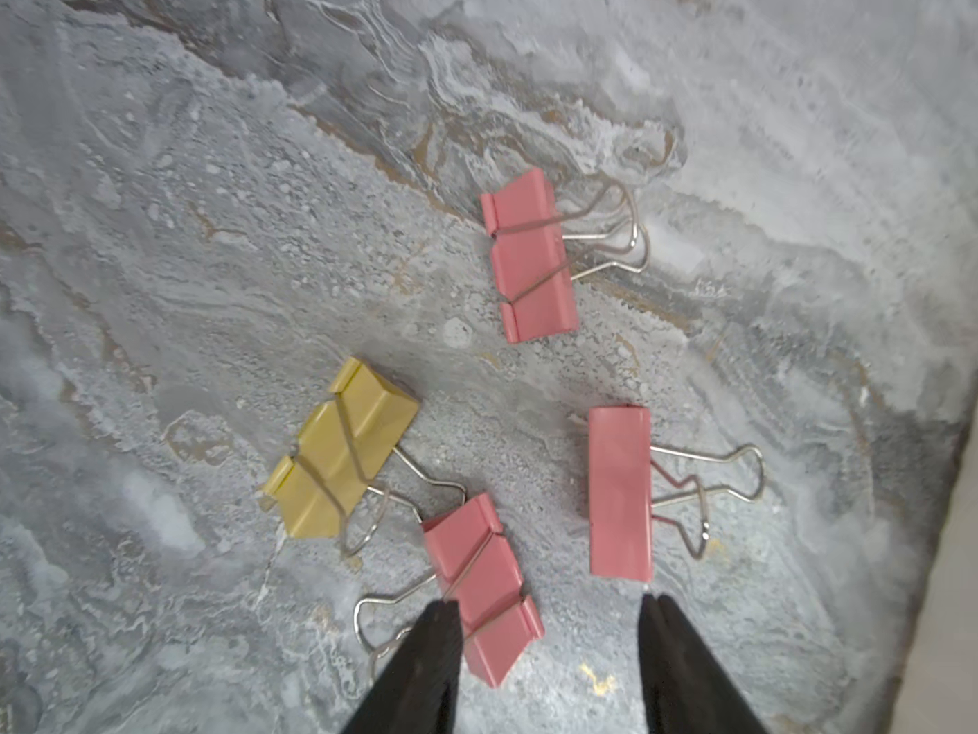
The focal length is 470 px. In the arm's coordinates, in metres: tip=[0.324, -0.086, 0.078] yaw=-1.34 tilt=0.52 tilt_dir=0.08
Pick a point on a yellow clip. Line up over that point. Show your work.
Yellow clip: pixel (314, 485)
Spot straight below the gripper: (532, 510)
Error right in the image ≈ -0.066 m
Error up in the image ≈ 0.015 m
Image right, in the arm's axes = (cos(yaw), sin(yaw)) = (cos(-1.34), sin(-1.34)) = (0.229, -0.973)
Image up, in the arm's axes = (-sin(yaw), cos(yaw)) = (0.973, 0.229)
Move = error right * image right + error up * image up = -0.066 * (0.229, -0.973) + 0.015 * (0.973, 0.229) = (-0.001, 0.068) m
New position = tip + move = (0.324, -0.086) + (-0.001, 0.068) = (0.323, -0.018) m
Length of the move = sqrt((-0.001)^2 + 0.068^2) = 0.068 m
Lined up before the move (within 0.02 m)? 0.068 >= 0.02, so no
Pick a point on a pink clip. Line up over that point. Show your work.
Pink clip: pixel (480, 577)
Spot straight below the gripper: (532, 510)
Error right in the image ≈ -0.018 m
Error up in the image ≈ -0.015 m
Image right, in the arm's axes = (cos(yaw), sin(yaw)) = (cos(-1.34), sin(-1.34)) = (0.229, -0.973)
Image up, in the arm's axes = (-sin(yaw), cos(yaw)) = (0.973, 0.229)
Move = error right * image right + error up * image up = -0.018 * (0.229, -0.973) + (-0.015) * (0.973, 0.229) = (-0.019, 0.014) m
New position = tip + move = (0.324, -0.086) + (-0.019, 0.014) = (0.305, -0.072) m
Length of the move = sqrt((-0.019)^2 + 0.014^2) = 0.024 m
Lined up before the move (within 0.02 m)? 0.024 >= 0.02, so no
